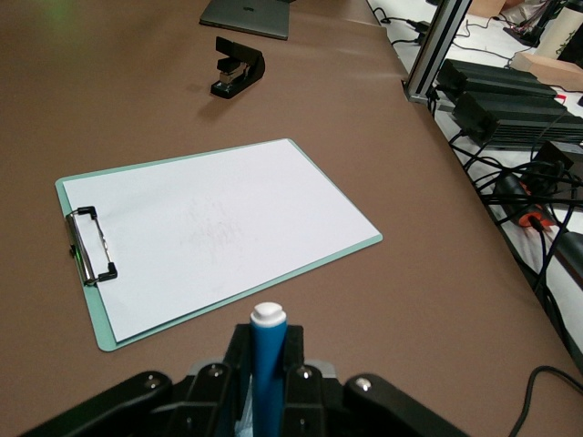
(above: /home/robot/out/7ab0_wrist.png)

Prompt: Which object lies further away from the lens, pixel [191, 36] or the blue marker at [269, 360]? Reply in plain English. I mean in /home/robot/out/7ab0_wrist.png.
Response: The more distant is pixel [191, 36].

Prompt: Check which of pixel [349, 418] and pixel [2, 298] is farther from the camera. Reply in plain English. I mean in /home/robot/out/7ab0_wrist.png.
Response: Pixel [2, 298], it's more distant.

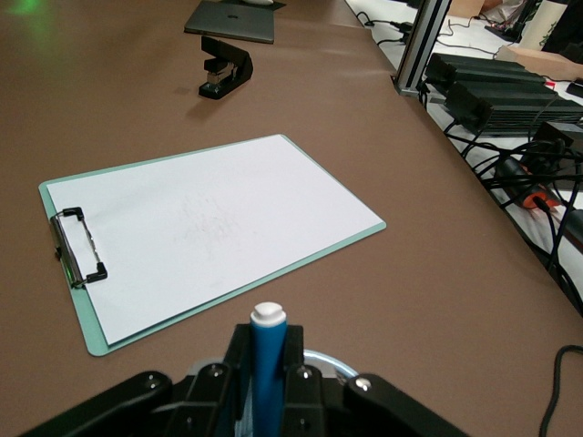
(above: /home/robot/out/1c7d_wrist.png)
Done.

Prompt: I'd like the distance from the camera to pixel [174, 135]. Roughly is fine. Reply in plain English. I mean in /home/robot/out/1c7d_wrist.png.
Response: Maybe 48 centimeters.

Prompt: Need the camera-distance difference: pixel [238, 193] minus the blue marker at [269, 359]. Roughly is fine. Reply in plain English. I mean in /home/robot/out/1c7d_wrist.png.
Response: By about 26 centimeters.

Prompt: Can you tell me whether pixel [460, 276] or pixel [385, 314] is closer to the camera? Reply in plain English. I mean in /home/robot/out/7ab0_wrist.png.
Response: That would be pixel [385, 314].

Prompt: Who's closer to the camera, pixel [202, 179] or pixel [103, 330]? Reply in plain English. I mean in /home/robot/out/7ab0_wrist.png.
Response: It looks like pixel [103, 330] is nearer.

